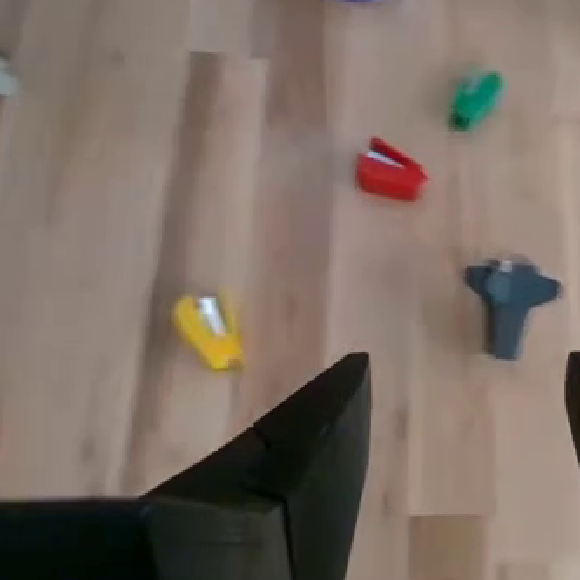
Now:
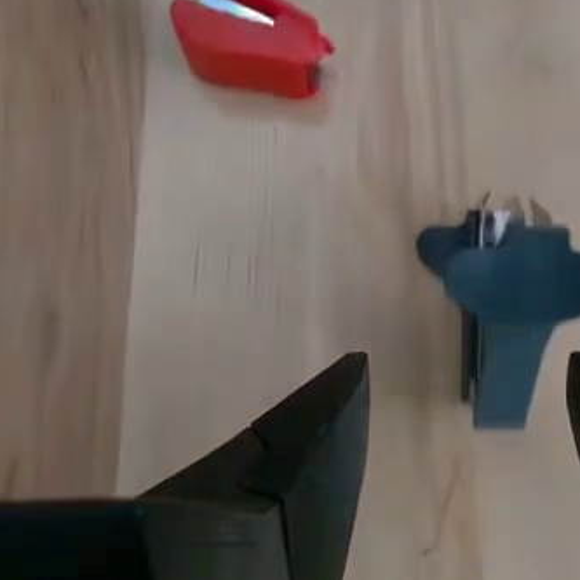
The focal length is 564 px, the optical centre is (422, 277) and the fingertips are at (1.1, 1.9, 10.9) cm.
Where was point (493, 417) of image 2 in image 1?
[502, 353]
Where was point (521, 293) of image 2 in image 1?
[514, 295]
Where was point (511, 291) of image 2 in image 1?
[514, 290]
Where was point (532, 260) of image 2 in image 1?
[519, 280]
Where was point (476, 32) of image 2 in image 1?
[495, 171]
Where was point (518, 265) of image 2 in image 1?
[517, 279]
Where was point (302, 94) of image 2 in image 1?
[411, 200]
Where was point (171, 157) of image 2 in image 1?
[348, 228]
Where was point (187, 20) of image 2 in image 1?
[362, 164]
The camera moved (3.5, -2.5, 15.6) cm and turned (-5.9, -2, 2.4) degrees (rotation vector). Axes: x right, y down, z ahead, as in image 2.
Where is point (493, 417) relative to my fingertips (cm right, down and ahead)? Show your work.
Match in image 1: (502, 353)
Lens distortion: small
Corrected for the turn = (502, 353) rotated by (5.9, 2, -2.4) degrees = (523, 291)
Shift in y = 291 − 417 = -126 px
Pixels from centre = 291 − 277 = 14 px
Depth = (focal length × move down − pixels from centre × move ahead) / shift = (564 × (-2.5) − 14 × 15.6) / (-126) = (-1410 − 218.4) / (-126) = -1628.4 / (-126) = 12.9 cm
Right of the camera = (x − centre x) × depth / focal length = (493 − 422) × 12.9 / 564 = 1.6 cm
Down from the camera = (y − centre y) × depth / focal length = (417 − 277) × 12.9 / 564 = 3.2 cm
Offset = (right, down, depth) − fingertips = (1.6, 3.2, 12.9) − (1.1, 1.9, 10.9) = (0.5, 1.3, 2.0) cm
Between the fingers? no
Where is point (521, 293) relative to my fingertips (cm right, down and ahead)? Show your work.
Match in image 1: (514, 295)
Lens distortion: small
Corrected for the turn = (514, 295) rotated by (5.9, 2, -2.4) degrees = (534, 232)
Shift in y = 232 − 293 = -61 px
Pixels from centre = 232 − 277 = -45 px
Depth = (focal length × move down − pixels from centre × move ahead) / shift = (564 × (-2.5) − (-45) × 15.6) / (-61) = (-1410 − (-702)) / (-61) = -708 / (-61) = 11.6 cm
Right of the camera = (x − centre x) × depth / focal length = (521 − 422) × 11.6 / 564 = 2.0 cm
Down from the camera = (y − centre y) × depth / focal length = (293 − 277) × 11.6 / 564 = 0.3 cm
Offset = (right, down, depth) − fingertips = (2.0, 0.3, 11.6) − (1.1, 1.9, 10.9) = (0.9, -1.6, 0.7) cm
Between the fingers? maybe
